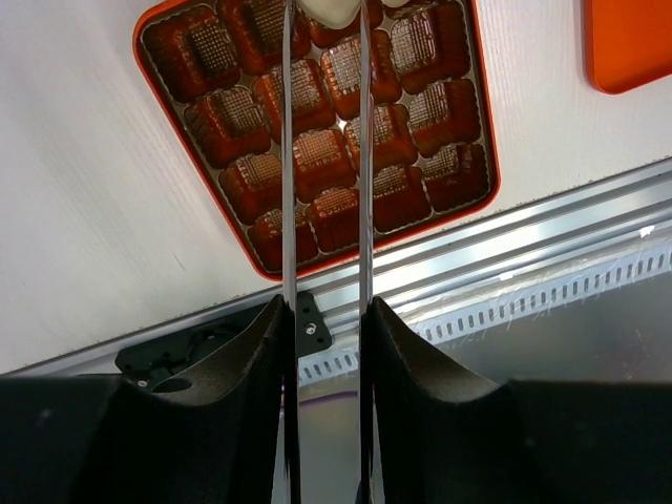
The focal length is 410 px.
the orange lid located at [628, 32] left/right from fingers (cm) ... 21.3 right
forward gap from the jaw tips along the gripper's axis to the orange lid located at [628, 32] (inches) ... 8.8
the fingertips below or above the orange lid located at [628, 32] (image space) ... below
